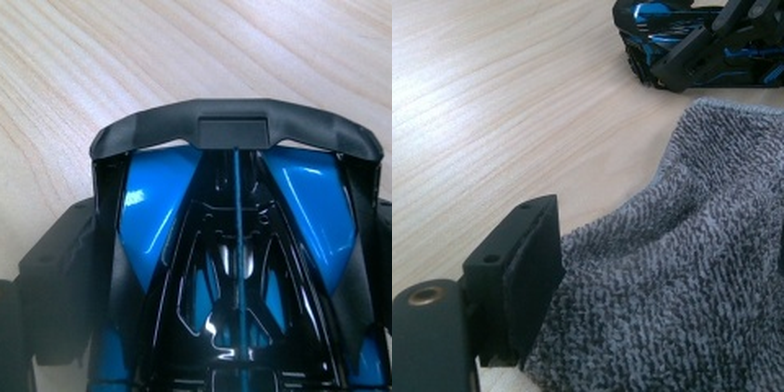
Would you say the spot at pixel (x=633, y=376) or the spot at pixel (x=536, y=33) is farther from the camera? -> spot at pixel (x=536, y=33)
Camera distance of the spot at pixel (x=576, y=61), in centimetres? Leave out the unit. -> 24.7
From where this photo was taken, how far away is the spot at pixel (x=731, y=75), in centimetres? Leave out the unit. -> 21.9
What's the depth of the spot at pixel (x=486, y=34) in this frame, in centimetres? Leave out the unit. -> 26.9
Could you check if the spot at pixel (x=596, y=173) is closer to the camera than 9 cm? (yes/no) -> No.
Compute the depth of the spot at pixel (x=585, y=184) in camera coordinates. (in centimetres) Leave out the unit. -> 17.7
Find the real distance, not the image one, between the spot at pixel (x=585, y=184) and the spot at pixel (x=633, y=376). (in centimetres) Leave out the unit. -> 10.3
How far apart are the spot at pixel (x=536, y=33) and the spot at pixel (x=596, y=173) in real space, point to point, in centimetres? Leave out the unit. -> 14.8
